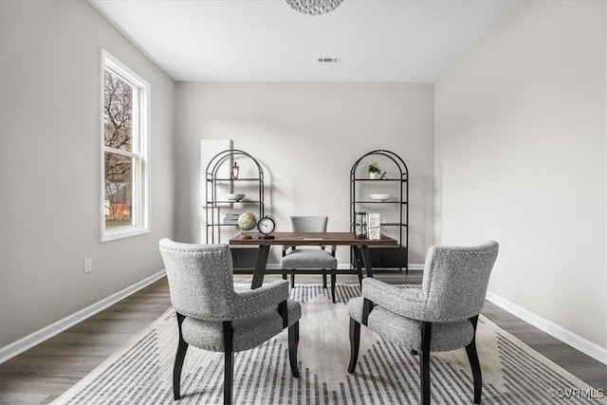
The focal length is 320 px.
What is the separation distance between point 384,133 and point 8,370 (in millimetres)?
4577

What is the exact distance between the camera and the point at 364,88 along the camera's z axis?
4.78 metres

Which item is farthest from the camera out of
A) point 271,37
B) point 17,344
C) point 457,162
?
point 457,162

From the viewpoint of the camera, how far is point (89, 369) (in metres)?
1.98

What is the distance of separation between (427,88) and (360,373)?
13.7 feet

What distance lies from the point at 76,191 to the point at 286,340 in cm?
213

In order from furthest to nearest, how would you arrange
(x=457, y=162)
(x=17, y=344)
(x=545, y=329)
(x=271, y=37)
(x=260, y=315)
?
(x=457, y=162), (x=271, y=37), (x=545, y=329), (x=17, y=344), (x=260, y=315)

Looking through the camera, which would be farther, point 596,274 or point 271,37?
point 271,37

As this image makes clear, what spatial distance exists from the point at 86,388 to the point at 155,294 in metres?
1.81

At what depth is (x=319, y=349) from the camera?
2219mm

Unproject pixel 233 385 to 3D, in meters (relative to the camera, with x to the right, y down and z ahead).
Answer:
(-0.39, 1.02, 1.82)

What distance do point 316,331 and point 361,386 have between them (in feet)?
2.47

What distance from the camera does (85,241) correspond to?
9.33 feet

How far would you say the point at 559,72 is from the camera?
2447mm

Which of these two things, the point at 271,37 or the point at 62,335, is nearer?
the point at 62,335

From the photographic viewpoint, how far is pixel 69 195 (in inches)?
104

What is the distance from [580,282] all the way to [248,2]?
3378mm

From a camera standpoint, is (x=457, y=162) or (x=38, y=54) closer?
(x=38, y=54)

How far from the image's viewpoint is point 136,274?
3.69 metres

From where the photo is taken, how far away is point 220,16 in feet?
9.98

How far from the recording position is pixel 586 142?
222 cm

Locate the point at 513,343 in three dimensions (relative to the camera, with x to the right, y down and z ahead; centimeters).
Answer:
(152, 102, 235)

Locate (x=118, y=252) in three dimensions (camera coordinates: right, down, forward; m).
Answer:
(-1.90, 0.52, 3.33)
